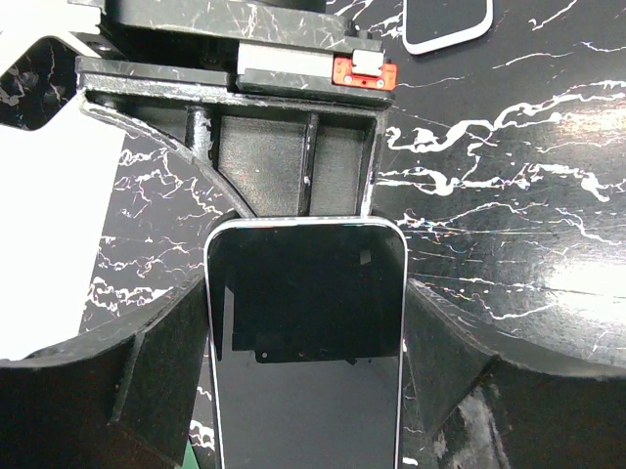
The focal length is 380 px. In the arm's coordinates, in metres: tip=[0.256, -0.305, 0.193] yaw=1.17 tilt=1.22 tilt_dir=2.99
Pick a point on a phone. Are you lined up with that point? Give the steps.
Phone: at (306, 333)
Spot straight below the gripper: (309, 287)
Error right in the image: about 0.003 m
Error up in the image: about -0.017 m
Image right, in the arm's axes = (cos(yaw), sin(yaw)) = (cos(1.17), sin(1.17)) = (0.390, 0.921)
Image up, in the arm's axes = (-sin(yaw), cos(yaw)) = (-0.921, 0.390)
Move = error right * image right + error up * image up = 0.003 * (0.390, 0.921) + (-0.017) * (-0.921, 0.390) = (0.017, -0.004) m
New position = tip + move = (0.256, -0.305) + (0.017, -0.004) = (0.273, -0.309) m
Distance to move = sqrt(0.017^2 + (-0.004)^2) = 0.017 m
Lined up (within 0.02 m)? 0.017 < 0.02, so yes
